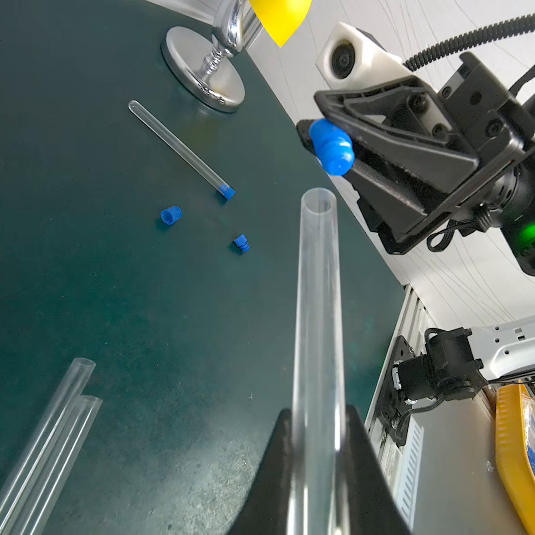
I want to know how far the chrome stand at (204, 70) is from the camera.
50cm.
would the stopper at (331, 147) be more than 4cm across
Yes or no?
No.
